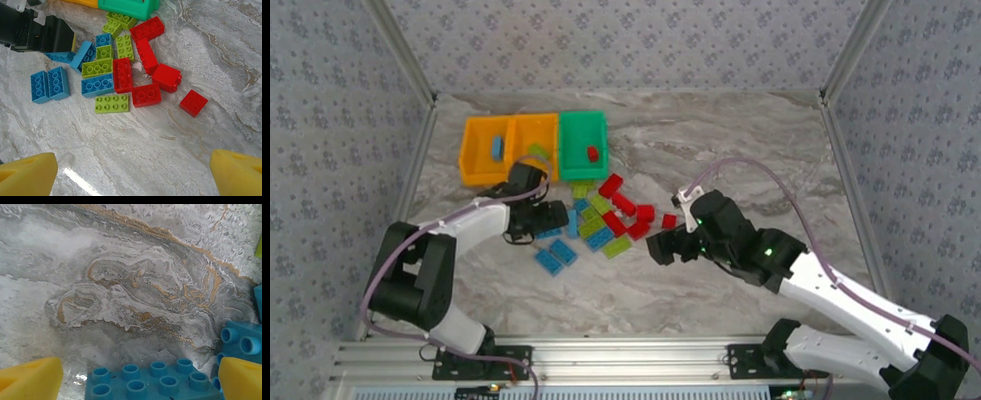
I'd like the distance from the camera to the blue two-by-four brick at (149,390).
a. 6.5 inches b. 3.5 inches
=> b
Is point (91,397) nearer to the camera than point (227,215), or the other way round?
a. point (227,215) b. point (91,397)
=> b
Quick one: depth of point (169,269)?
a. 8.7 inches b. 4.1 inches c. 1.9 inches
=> b
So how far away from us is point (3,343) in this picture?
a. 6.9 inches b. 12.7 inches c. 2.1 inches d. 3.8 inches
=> d
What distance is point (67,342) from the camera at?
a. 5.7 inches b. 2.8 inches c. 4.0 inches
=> c
